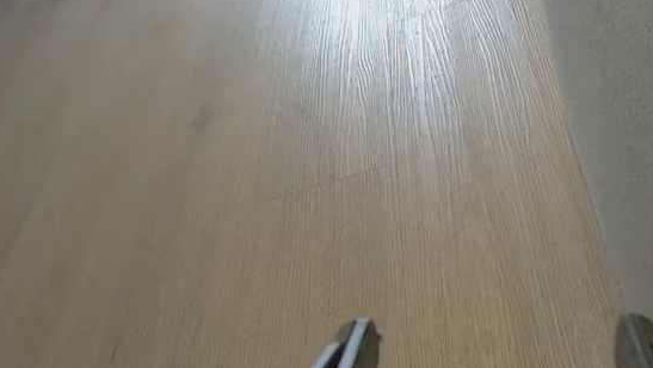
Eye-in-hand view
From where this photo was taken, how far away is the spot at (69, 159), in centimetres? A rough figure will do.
101 cm
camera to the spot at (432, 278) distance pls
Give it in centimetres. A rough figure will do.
54 cm
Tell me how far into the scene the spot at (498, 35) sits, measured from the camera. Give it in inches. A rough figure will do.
30 in
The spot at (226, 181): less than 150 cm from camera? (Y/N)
Y
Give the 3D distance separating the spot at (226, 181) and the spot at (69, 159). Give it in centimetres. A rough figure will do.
33 cm
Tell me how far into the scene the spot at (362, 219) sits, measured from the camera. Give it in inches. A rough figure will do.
25 in
